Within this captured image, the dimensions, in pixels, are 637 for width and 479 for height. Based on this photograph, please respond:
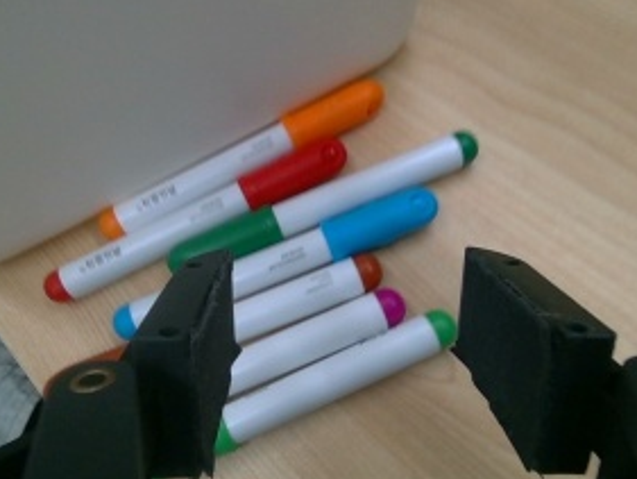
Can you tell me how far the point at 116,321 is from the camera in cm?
18.5

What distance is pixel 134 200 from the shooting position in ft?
0.66

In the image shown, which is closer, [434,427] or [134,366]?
[134,366]

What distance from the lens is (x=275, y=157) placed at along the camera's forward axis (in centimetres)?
20.8

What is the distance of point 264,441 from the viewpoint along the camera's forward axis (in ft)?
0.59

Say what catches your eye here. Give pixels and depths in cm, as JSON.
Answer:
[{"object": "bin wall", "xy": [107, 80], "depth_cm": 14.9}]

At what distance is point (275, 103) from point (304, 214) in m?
0.05

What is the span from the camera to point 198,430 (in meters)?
0.07

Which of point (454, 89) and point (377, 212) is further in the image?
point (454, 89)

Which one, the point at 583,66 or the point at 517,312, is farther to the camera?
the point at 583,66

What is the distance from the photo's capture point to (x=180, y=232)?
0.644ft

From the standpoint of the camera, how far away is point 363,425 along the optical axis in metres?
0.18

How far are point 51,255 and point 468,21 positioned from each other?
0.22m

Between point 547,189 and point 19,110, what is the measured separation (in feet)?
0.64

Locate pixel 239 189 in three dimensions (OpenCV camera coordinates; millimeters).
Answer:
(-32, -20, 200)

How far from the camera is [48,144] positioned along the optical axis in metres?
0.16

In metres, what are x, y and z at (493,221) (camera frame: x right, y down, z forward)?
(0.071, -0.007, 0.204)

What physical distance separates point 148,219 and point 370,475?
13.0 centimetres
